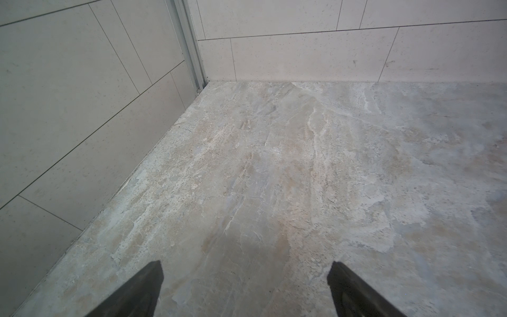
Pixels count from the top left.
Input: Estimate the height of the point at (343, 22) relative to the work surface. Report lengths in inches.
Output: 3.2
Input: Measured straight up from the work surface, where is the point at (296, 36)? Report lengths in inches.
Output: 2.7
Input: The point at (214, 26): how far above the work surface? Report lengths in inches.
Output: 3.7
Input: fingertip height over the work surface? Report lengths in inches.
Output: 2.8
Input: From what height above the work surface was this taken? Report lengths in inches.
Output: 6.8
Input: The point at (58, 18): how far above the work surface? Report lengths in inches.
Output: 6.3
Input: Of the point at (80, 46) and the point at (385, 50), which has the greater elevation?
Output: point at (80, 46)
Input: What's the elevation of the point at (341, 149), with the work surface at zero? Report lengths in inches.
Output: 0.0
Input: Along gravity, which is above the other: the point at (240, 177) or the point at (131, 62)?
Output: point at (131, 62)
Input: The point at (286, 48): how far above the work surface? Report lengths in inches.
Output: 2.0
